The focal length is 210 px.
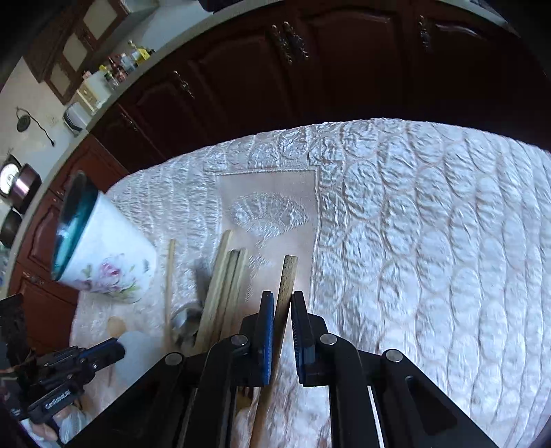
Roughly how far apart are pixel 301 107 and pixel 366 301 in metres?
0.728

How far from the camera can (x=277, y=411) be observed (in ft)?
0.381

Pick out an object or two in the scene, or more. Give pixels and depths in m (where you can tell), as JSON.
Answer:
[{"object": "dark wooden stick", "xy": [288, 272]}, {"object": "quilted pale tablecloth", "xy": [413, 224], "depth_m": 0.129}]

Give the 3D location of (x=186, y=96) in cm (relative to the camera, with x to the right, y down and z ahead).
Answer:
(-35.7, -58.1, 62.7)

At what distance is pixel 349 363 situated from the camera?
0.063m

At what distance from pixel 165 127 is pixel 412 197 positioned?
3.350 ft

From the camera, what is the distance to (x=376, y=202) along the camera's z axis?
141mm

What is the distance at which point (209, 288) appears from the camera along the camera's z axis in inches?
6.96

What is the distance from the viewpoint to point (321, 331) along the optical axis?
8.5 cm

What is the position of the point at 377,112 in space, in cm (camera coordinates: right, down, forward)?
(35.0, -46.2, 57.8)

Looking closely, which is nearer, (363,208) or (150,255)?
(363,208)

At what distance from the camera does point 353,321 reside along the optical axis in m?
0.130

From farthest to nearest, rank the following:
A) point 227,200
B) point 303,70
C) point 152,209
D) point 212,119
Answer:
point 212,119 → point 303,70 → point 152,209 → point 227,200

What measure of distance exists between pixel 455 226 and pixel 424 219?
26 mm

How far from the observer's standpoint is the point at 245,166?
18.5cm

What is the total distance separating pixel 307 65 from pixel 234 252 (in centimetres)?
65.2

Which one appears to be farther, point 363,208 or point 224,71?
point 224,71

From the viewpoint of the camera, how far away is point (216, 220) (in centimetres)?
20.6
